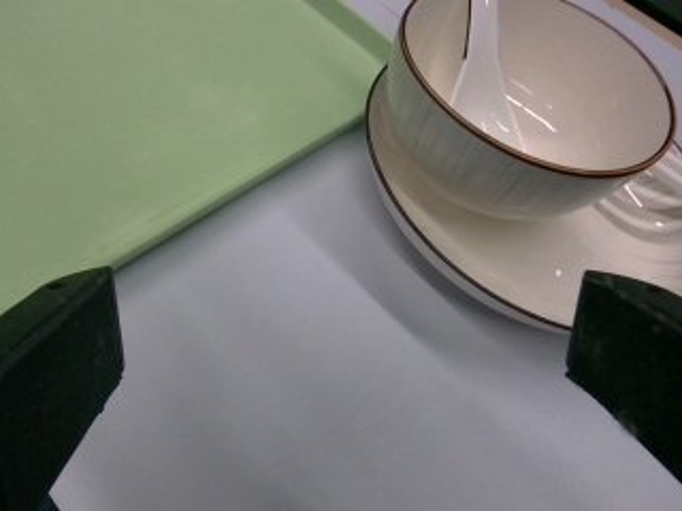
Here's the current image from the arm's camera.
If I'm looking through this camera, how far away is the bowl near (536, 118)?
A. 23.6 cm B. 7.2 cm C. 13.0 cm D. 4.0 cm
A
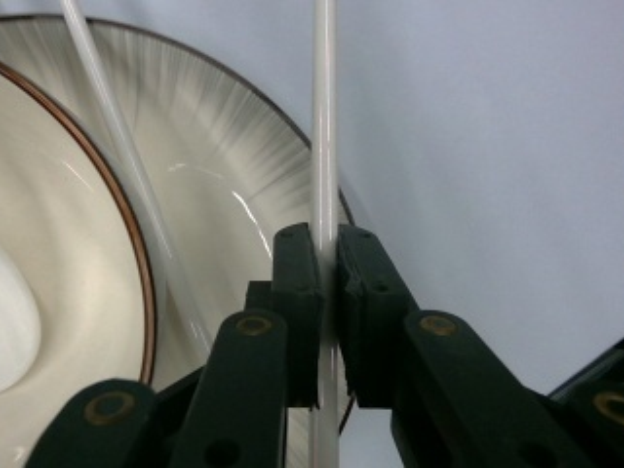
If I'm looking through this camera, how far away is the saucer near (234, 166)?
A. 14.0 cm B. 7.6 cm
A
